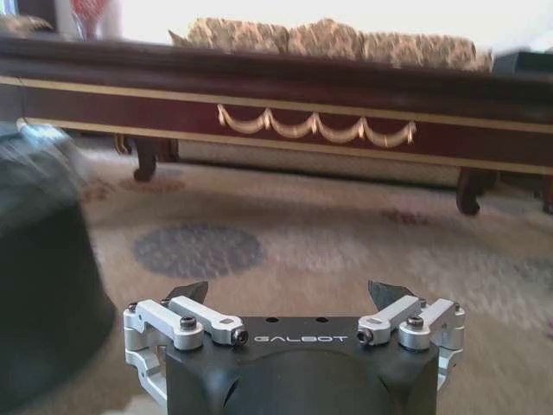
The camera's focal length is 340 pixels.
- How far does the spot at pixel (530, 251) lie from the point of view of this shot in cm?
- 113.9 cm
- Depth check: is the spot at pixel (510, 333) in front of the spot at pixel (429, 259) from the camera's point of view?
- yep
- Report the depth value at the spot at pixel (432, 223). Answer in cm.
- 135.1 cm
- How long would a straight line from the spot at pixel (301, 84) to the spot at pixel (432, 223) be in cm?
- 89.7 cm
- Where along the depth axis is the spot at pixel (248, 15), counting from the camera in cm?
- 260.3 cm
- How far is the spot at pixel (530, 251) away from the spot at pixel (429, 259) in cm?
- 42.9 cm
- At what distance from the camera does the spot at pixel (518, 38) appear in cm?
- 246.8 cm
